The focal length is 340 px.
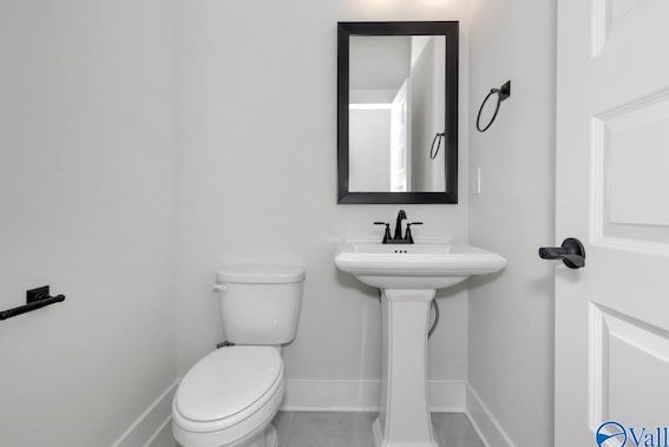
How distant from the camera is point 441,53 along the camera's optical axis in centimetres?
166

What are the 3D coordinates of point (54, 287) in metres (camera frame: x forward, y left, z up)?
(1.07, 0.87, -0.20)

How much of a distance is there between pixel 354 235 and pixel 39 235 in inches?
47.7

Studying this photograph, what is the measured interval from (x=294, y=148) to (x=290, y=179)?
0.54ft

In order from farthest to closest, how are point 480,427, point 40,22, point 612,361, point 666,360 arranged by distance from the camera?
point 480,427, point 40,22, point 612,361, point 666,360

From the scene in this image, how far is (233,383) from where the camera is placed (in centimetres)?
116

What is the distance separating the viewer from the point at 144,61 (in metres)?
1.48

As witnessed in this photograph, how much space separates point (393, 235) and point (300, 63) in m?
1.00

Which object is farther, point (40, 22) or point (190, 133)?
point (190, 133)

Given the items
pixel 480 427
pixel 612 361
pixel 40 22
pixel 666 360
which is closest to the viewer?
pixel 666 360

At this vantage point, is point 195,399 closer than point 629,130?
No

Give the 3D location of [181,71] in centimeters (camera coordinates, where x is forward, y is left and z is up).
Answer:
(172, 79, 78)

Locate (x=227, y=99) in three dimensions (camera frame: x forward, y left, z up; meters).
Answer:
(1.72, 0.55, 0.64)

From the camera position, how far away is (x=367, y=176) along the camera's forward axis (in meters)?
1.71

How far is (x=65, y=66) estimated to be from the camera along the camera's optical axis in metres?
1.07

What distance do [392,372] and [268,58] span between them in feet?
5.20

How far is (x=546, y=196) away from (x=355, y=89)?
1.03 metres

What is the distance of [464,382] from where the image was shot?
5.77ft

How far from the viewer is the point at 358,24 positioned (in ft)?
5.39

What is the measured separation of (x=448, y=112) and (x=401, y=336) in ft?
3.62

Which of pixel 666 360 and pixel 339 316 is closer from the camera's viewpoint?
pixel 666 360

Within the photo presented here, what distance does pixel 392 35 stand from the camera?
5.44 ft

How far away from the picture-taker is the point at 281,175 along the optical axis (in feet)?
5.65
